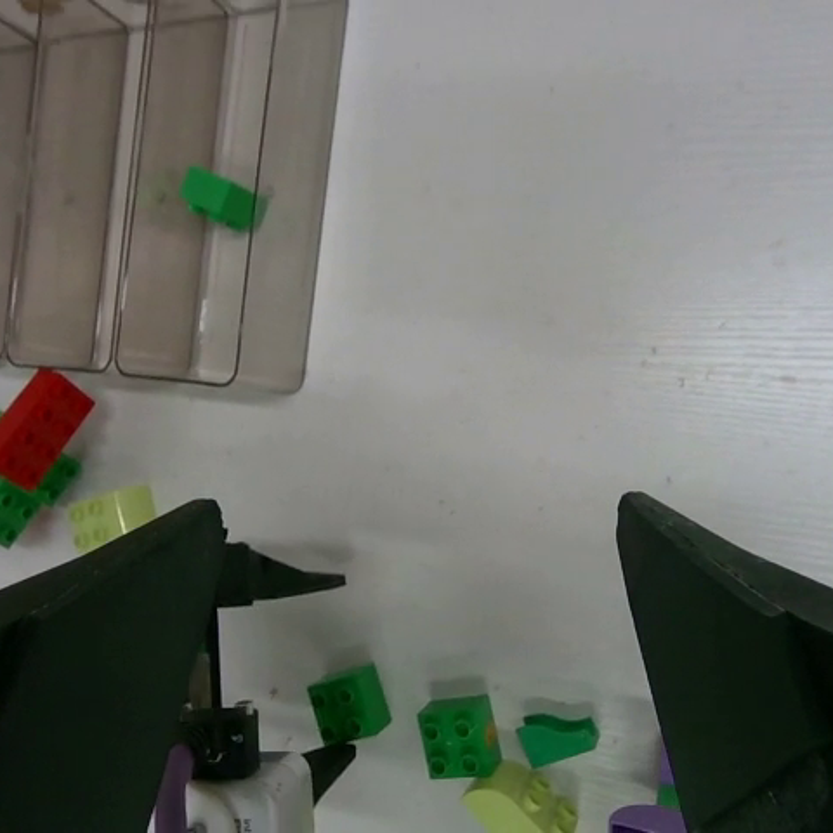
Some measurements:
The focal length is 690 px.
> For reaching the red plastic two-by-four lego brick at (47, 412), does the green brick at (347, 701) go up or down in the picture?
Up.
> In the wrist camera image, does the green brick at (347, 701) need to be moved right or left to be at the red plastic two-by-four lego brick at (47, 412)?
Left.
